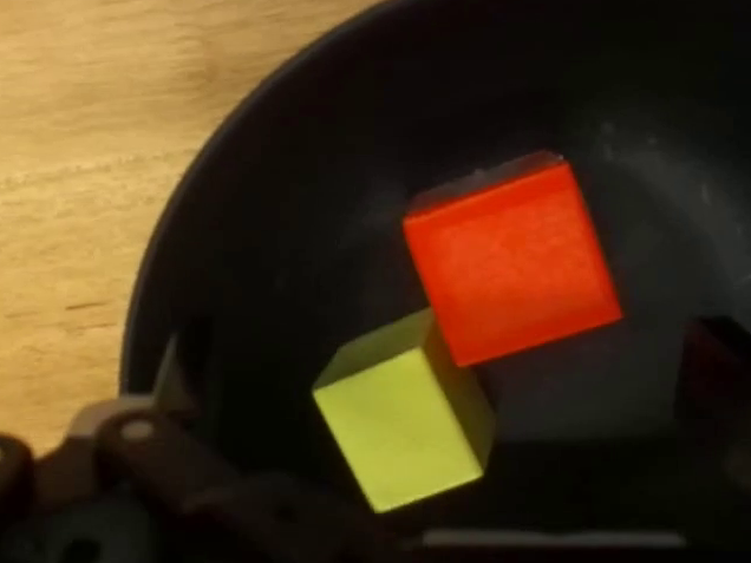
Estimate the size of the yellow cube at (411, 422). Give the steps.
True size ≈ 3.9 cm
Edges: (368, 334), (445, 489)
Size in the image = sqrt((445 - 368)^2 + (489 - 334)^2) = 173 px
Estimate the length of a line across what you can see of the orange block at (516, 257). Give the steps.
True size ≈ 3.7 cm
Edges: (426, 289), (594, 230)
Size in the image = sqrt((594 - 426)^2 + (289 - 230)^2) = 178 px
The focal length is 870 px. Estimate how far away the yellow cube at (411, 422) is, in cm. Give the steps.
Distance from the camera = focal length * true size / size in the image = 870 * 3.9 / 173 = 19.6 cm
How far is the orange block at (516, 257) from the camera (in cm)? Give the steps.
Distance from the camera = focal length * true size / size in the image = 870 * 3.7 / 178 = 18.1 cm
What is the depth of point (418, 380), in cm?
18.5
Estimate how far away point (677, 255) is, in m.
0.204
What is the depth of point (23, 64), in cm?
22.5
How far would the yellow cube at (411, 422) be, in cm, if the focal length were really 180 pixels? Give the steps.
Distance from the camera = focal length * true size / size in the image = 180 * 3.9 / 173 = 4.1 cm
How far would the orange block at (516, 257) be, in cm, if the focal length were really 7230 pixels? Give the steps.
Distance from the camera = focal length * true size / size in the image = 7230 * 3.7 / 178 = 150.3 cm
